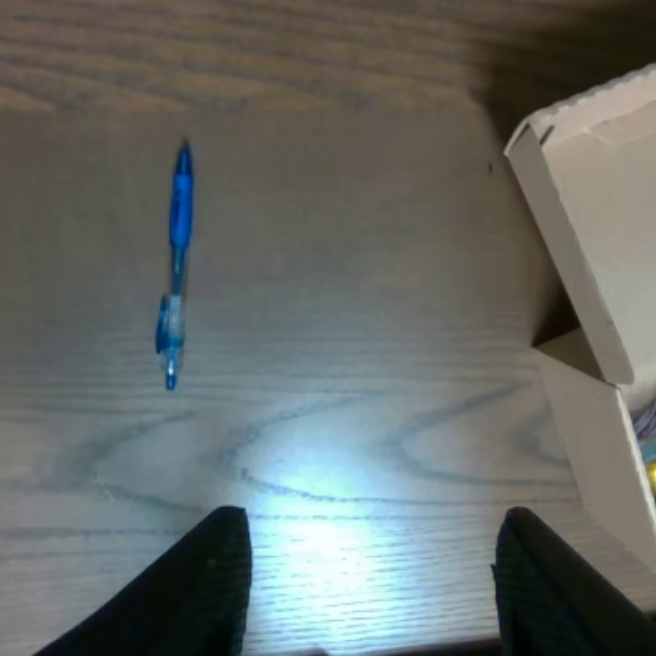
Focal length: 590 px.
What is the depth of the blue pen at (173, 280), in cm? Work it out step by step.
True size ~ 14.3 cm
Edges: (166, 387), (182, 147)
Size in the image = sqrt((182 - 166)**2 + (387 - 147)**2) = 241 px
Distance from the camera = focal length * true size / size in the image = 590 * 14.3 / 241 = 35.0 cm
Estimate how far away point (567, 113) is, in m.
0.281
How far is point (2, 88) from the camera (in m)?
0.321
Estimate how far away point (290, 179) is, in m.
0.357
